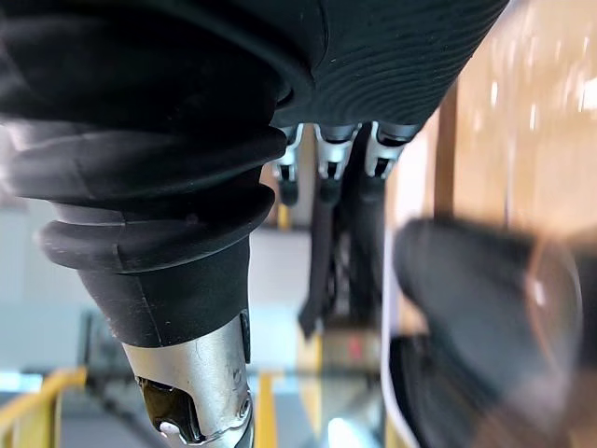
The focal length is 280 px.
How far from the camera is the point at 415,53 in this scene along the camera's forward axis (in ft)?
0.213

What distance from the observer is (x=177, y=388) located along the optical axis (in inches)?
2.83

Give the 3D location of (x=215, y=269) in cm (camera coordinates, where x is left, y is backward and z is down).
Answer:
(1.7, -6.4, 0.8)

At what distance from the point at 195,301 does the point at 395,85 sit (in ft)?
0.247

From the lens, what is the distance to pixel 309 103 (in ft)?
0.262

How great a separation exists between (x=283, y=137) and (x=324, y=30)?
23 mm

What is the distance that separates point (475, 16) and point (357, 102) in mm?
31

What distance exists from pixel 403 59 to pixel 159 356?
9.1 cm

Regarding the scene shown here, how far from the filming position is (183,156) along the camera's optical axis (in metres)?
0.048

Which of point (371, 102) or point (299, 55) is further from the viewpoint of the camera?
point (371, 102)

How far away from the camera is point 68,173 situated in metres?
0.046

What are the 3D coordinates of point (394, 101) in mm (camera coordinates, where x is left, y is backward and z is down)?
(-30, -81, -39)

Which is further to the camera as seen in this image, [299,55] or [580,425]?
[580,425]

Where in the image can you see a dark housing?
(466, 299)

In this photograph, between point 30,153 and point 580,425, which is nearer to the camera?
point 30,153

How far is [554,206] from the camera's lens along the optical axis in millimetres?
220

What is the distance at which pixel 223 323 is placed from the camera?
73mm

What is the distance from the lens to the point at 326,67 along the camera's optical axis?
0.067m
